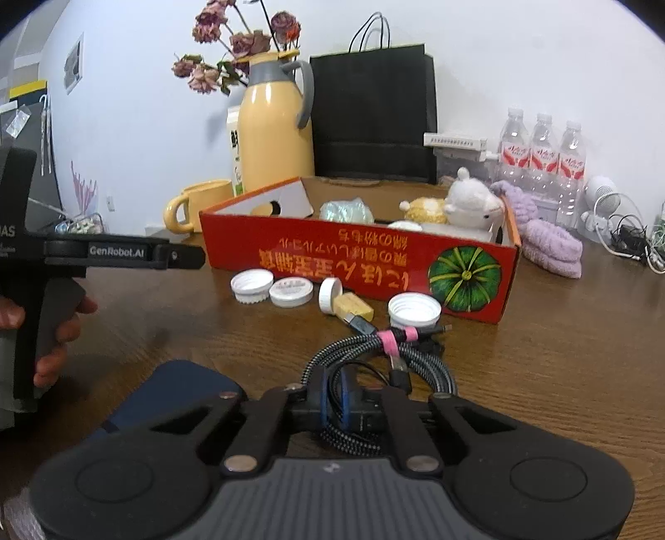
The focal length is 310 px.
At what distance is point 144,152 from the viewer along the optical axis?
3.274 ft

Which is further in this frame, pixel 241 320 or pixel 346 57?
pixel 346 57

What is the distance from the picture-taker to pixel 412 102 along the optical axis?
0.460 metres

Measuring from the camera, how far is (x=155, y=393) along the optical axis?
147mm

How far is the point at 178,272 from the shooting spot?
355mm

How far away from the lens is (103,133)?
1.071 metres

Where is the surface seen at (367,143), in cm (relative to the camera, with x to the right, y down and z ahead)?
(6.6, -30.5, 54.5)

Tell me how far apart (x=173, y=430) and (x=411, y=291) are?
220 millimetres

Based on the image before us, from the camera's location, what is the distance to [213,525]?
37 mm

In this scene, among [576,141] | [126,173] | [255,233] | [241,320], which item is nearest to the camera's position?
[241,320]

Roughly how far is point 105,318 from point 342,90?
571mm

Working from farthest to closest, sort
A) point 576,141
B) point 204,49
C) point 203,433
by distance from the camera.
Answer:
1. point 204,49
2. point 576,141
3. point 203,433

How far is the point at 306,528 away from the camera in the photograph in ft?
0.127

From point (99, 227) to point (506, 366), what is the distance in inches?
78.28

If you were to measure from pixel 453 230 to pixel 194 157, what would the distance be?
37.08 inches

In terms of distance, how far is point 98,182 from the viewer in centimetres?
128.0

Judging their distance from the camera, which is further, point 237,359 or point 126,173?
point 126,173

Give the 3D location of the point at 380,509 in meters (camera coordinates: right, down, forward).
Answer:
(0.008, 0.035, 0.043)

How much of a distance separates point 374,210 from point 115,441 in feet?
1.520

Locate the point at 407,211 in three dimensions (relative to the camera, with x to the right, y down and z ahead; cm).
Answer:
(9.2, -11.0, 36.7)

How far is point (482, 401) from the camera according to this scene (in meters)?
0.170

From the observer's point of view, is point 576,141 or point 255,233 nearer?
point 255,233

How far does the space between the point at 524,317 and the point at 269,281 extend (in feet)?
0.792
